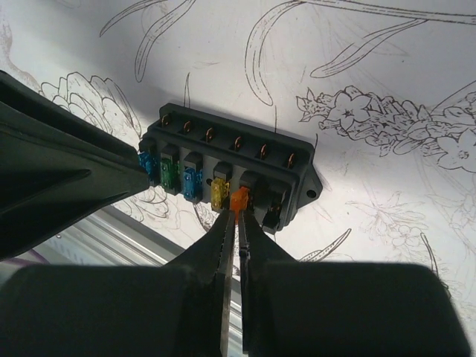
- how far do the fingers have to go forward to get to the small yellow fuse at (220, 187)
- Roughly 1.1 cm.
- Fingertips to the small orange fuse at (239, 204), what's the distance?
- Roughly 0.9 cm.
